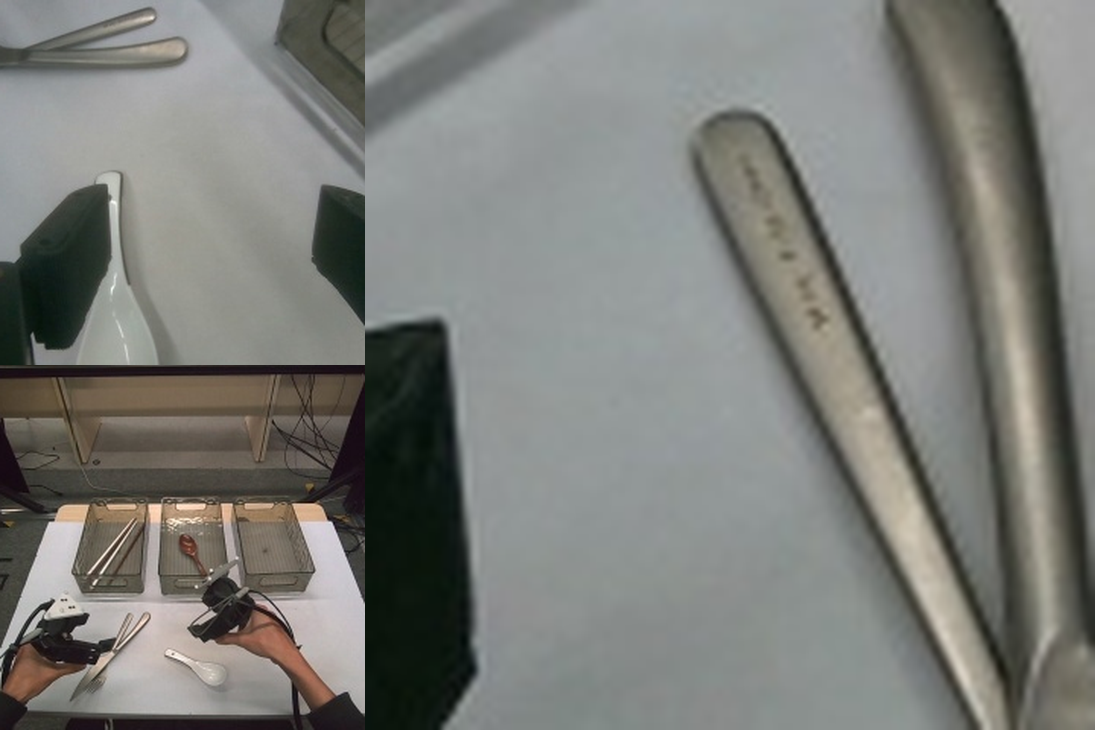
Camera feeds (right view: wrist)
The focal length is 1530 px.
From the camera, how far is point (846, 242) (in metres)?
0.215

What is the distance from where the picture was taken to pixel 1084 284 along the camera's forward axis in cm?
21.0

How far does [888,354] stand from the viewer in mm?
207

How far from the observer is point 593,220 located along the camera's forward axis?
0.716 ft

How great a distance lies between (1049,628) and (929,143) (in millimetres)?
73

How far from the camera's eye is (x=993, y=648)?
187mm

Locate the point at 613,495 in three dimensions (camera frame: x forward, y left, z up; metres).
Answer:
(0.201, 0.014, -0.017)

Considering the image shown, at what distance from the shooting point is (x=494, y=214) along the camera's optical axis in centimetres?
21.9

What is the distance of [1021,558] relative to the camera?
19.1 centimetres

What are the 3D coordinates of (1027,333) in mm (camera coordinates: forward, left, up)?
(205, -41, 4)

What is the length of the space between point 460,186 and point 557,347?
3.0 centimetres

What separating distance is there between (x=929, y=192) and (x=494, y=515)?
0.075 meters

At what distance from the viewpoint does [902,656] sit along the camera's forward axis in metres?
0.189

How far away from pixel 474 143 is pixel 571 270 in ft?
0.085

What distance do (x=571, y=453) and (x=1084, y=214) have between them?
0.079 m

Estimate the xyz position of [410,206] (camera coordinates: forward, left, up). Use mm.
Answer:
(221, 44, 22)

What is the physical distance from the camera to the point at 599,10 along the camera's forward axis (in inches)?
9.20
